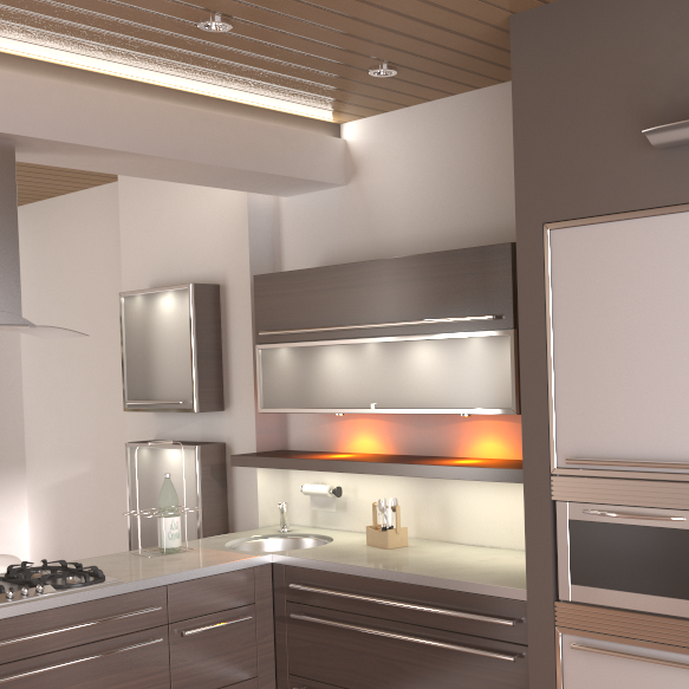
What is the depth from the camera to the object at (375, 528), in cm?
425.9
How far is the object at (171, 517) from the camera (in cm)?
424.5
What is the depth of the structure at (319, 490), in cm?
468.7
